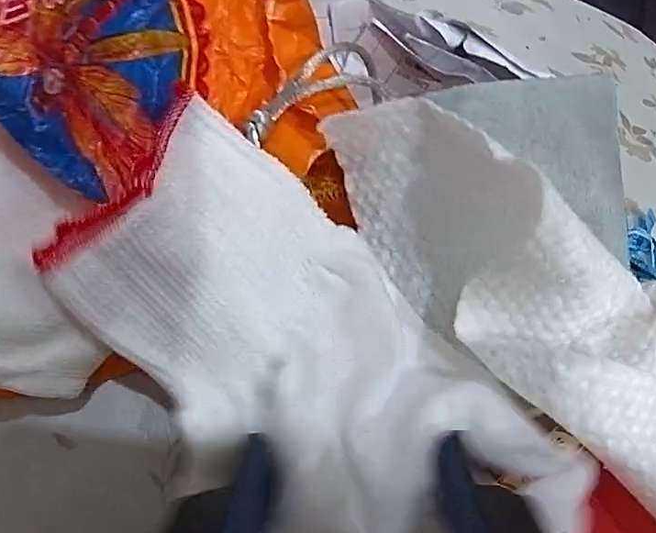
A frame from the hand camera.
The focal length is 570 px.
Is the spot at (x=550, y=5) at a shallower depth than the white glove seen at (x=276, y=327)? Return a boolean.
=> false
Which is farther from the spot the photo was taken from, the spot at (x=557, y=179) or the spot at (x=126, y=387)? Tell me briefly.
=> the spot at (x=557, y=179)
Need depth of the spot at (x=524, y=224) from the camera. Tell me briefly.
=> About 11.8 cm from the camera.
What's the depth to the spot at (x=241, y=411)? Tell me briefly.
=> Close to 11.1 cm.
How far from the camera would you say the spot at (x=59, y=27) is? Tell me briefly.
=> It's about 9.7 cm away.
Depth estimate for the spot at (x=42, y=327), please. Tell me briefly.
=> The depth is 10.5 cm.
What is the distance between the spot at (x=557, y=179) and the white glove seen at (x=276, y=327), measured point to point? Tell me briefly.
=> About 10.7 cm.
